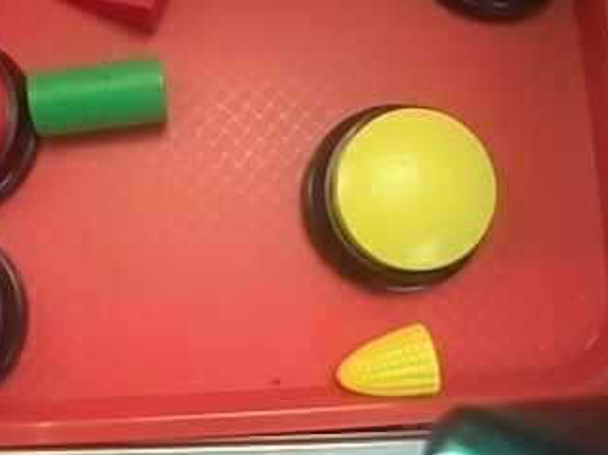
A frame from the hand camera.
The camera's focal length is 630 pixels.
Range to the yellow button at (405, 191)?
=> 280 mm
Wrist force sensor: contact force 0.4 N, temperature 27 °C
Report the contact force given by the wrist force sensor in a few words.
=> 0.4 N
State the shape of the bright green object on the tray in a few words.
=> A cylinder
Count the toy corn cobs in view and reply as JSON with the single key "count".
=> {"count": 1}
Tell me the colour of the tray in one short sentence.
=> The tray is red.
